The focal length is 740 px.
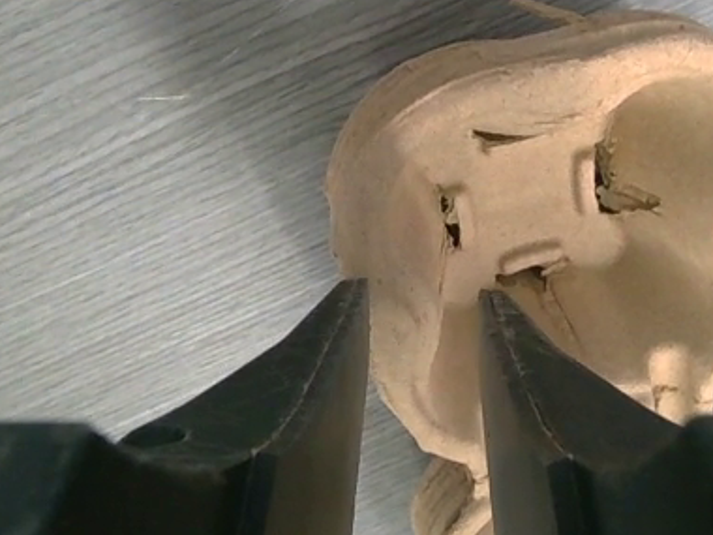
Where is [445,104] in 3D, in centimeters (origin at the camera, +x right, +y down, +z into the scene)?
(1.7, -3.1, 13.6)

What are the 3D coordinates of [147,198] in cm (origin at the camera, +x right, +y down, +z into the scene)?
(-5.6, -1.9, 20.6)

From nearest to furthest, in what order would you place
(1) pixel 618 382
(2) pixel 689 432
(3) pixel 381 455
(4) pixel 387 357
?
(2) pixel 689 432 < (4) pixel 387 357 < (1) pixel 618 382 < (3) pixel 381 455

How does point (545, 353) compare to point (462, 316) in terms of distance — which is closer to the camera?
point (545, 353)

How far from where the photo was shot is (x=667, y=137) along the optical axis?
0.561 feet

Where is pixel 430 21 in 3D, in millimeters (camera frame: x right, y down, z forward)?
(19, -65, 188)

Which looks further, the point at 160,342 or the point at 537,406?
the point at 160,342

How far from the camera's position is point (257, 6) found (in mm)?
181

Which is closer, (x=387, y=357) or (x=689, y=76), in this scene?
(x=689, y=76)

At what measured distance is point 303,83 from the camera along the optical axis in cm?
19.3

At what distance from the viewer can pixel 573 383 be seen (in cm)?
9.0

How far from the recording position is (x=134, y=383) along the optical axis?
0.784 feet

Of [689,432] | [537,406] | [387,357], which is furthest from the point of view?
[387,357]

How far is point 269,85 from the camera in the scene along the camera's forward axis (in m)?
0.193

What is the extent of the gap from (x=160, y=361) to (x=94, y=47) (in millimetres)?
98

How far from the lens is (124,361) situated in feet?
0.767

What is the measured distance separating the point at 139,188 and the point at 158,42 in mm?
41

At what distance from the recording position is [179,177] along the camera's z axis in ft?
0.669

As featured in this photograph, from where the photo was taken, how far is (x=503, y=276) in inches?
8.16

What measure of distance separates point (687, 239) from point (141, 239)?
0.482ft

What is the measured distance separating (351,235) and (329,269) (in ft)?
0.249

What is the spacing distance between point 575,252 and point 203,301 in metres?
0.110

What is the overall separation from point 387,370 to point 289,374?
0.239ft
